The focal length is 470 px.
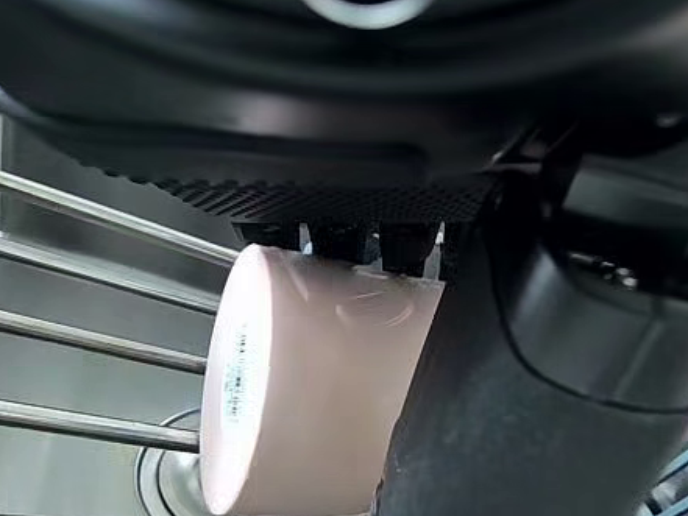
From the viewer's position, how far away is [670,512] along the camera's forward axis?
0.20 metres

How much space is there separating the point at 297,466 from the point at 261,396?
0.02 meters

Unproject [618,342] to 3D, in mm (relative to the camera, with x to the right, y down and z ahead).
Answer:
(31, 9, 50)

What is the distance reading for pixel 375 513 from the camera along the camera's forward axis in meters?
0.08

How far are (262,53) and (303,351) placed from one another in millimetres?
64

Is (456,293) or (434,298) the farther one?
(434,298)

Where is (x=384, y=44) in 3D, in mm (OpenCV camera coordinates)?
(4, -20, 46)

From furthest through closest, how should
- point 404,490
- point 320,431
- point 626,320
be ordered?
point 320,431 → point 404,490 → point 626,320

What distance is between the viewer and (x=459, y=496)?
0.206 ft

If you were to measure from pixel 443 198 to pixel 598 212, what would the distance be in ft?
0.09

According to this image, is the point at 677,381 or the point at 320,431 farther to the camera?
the point at 320,431

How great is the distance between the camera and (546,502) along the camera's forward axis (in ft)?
0.19

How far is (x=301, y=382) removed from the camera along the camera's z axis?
97 millimetres

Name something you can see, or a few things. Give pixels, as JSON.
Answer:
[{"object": "cup", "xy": [312, 402]}]

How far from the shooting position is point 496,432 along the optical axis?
5.8 cm

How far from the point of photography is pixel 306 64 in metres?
0.05

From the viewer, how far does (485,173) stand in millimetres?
67

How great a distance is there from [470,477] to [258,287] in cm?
6.7
